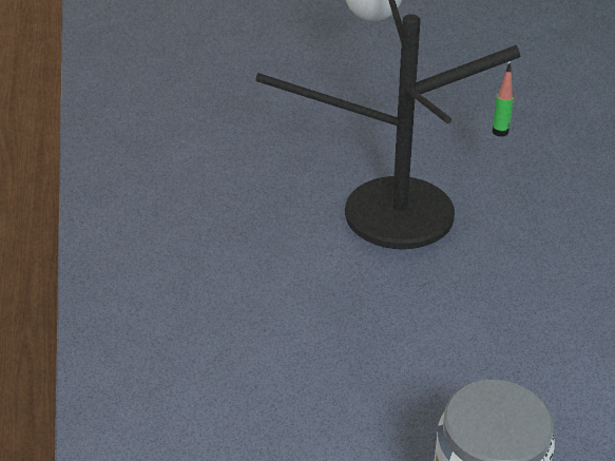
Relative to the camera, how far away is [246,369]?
92.9cm

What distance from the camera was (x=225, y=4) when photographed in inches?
59.87

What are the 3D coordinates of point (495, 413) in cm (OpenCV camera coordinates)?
(13.8, 13.4, 71.8)

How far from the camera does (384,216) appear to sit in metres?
1.085

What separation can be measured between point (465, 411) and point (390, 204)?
1.370 ft

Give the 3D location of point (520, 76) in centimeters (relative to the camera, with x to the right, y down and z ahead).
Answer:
(29.4, -21.3, 135.0)

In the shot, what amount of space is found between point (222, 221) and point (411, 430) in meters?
0.355

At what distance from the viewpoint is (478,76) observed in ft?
4.430

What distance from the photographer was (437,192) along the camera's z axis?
1119mm

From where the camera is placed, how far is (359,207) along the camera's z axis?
1099 mm

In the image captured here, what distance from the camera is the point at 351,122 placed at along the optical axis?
1.260 m

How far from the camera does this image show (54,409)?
6.103 feet

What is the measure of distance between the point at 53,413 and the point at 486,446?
4.321 feet

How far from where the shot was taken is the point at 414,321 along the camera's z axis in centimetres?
97.6

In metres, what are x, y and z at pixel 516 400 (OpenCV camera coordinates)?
(0.155, 0.126, 0.727)
